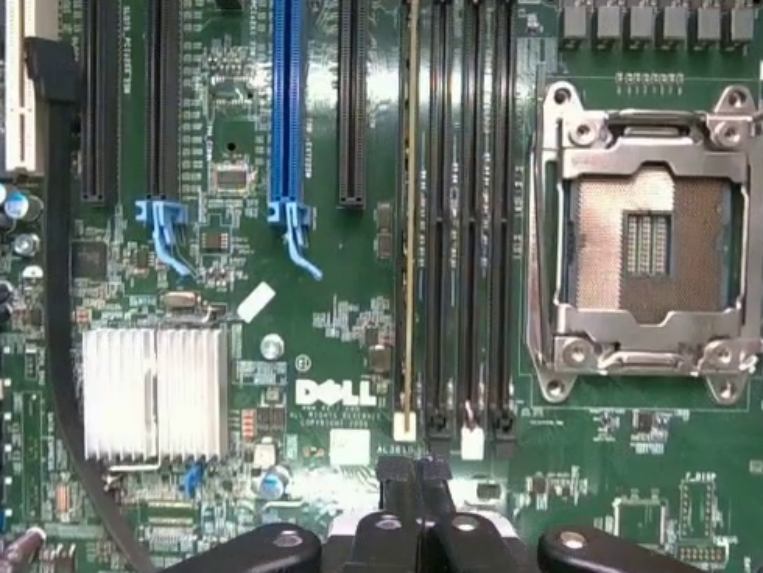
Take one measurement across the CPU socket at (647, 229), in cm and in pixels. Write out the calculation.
True span ≈ 8.3 cm
Opposite edges: (646, 373), (648, 110)
Span in pixels = √((648 - 646)² + (373 - 110)²) = 263 px
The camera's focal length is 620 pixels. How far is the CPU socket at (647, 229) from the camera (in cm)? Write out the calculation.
Distance = focal length · true span / span in pixels = 620 · 8.3 / 263 = 19.6 cm
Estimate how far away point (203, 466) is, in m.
0.20
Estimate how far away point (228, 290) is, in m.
0.20
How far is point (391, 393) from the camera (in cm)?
20.2
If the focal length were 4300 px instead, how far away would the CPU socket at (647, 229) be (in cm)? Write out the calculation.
Distance = focal length · true span / span in pixels = 4300 · 8.3 / 263 = 135.7 cm
